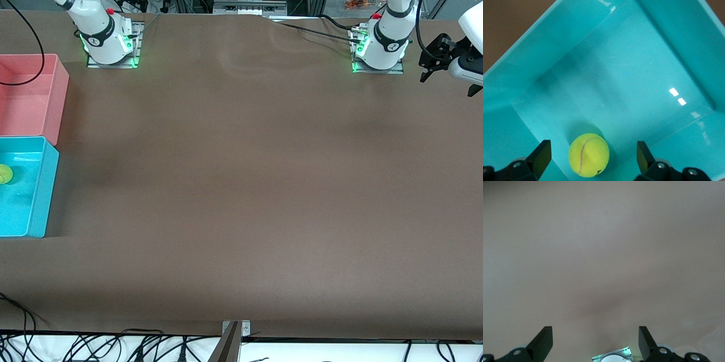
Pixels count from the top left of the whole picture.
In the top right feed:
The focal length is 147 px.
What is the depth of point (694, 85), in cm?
22.2
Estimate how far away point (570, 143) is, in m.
0.275
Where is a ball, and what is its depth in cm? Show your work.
Pixel: (589, 154)
Opposite edges: (568, 155), (609, 155)
Size in the image = 609 - 568 = 41 px
True size ≈ 6.4 cm
Depth = focal length · true size / size in the image = 147 · 6.4 / 41 = 22.9 cm
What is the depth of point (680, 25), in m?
0.169
